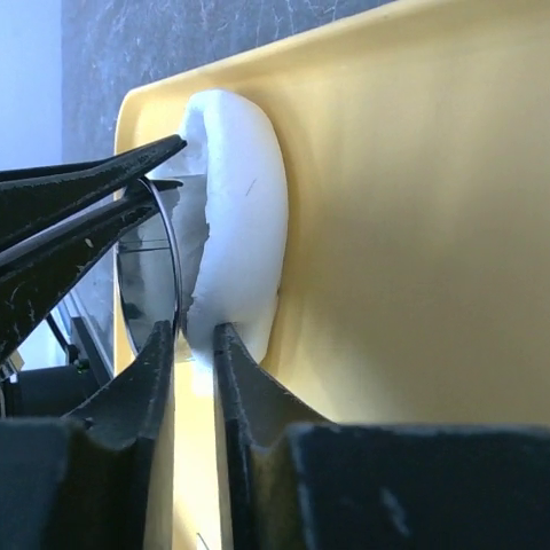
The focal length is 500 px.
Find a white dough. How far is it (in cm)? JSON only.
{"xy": [230, 240], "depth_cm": 13.5}
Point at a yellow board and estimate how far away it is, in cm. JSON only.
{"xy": [479, 117], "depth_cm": 9.2}
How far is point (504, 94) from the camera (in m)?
0.088
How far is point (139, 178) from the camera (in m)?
0.153
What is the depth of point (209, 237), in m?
0.138
